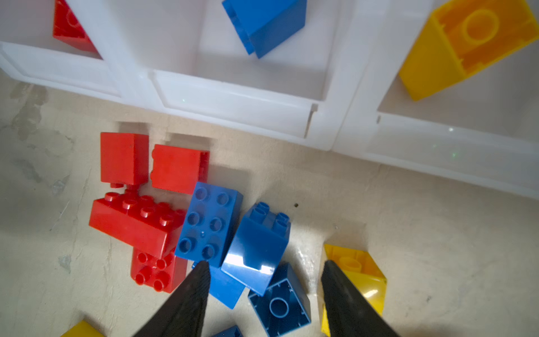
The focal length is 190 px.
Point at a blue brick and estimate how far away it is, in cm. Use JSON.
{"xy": [259, 243], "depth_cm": 11.8}
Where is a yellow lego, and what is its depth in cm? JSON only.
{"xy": [474, 32], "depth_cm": 8.5}
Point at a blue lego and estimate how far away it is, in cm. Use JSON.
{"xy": [266, 21], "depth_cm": 10.6}
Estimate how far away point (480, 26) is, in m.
0.08
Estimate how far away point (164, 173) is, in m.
0.14
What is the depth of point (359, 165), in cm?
13.5
